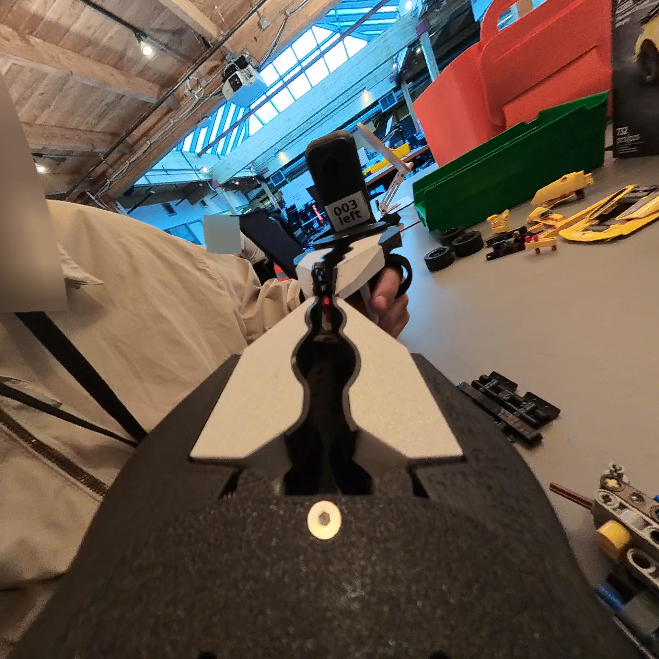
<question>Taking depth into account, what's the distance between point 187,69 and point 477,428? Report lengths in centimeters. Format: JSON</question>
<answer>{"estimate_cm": 610.4}</answer>
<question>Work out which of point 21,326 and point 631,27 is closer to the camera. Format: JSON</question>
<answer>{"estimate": "point 21,326"}</answer>
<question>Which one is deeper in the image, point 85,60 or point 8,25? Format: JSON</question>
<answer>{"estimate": "point 85,60"}</answer>
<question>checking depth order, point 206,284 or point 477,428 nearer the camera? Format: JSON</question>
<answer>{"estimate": "point 477,428"}</answer>
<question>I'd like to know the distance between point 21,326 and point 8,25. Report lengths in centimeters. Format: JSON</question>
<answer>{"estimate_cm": 449.6}</answer>
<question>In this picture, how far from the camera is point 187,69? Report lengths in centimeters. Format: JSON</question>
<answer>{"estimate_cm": 417.7}</answer>
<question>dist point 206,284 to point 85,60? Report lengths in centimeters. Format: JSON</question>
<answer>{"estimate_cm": 491.0}</answer>
